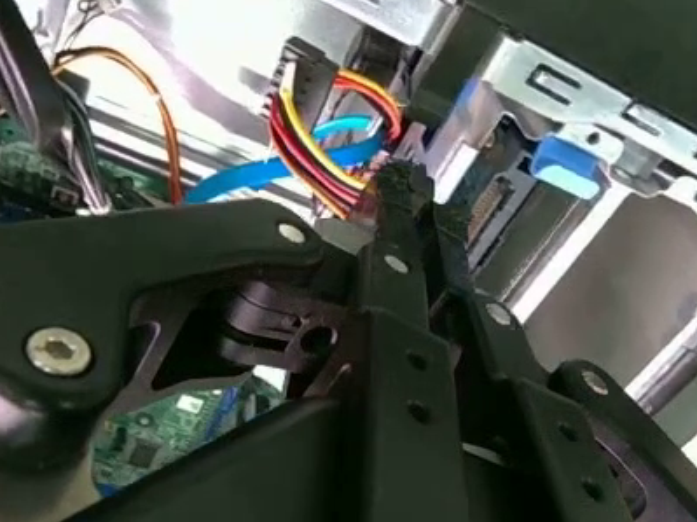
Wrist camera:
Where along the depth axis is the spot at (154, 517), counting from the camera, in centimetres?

6.3 cm

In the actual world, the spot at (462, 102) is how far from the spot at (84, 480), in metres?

0.158 m

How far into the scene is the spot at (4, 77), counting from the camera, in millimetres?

185 mm

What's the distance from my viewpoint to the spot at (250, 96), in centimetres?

31.8 cm

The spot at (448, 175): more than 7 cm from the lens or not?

Yep

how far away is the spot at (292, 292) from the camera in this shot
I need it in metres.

0.110 m

